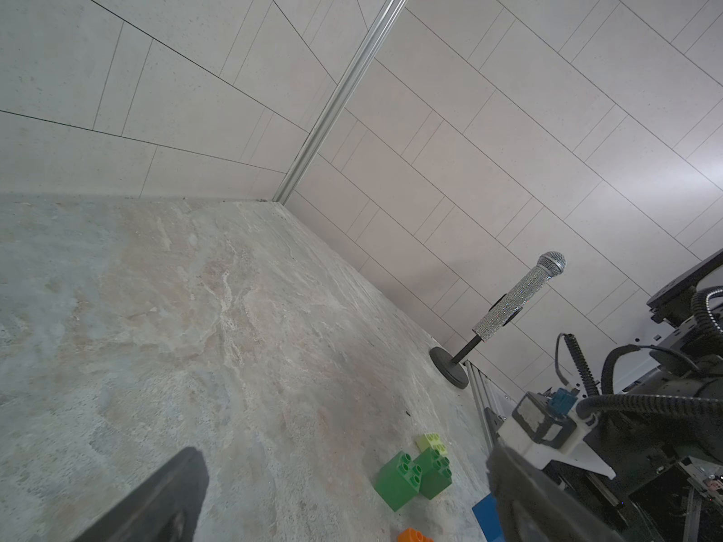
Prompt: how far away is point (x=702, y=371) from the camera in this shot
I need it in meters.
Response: 0.237 m

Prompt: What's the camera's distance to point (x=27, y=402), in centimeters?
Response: 19.7 cm

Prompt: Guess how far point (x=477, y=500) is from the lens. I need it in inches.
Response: 16.5 in

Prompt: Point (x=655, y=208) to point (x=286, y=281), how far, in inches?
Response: 33.9 in

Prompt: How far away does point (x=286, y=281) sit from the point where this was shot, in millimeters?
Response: 540 mm

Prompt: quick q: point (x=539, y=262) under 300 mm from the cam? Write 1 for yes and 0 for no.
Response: 0

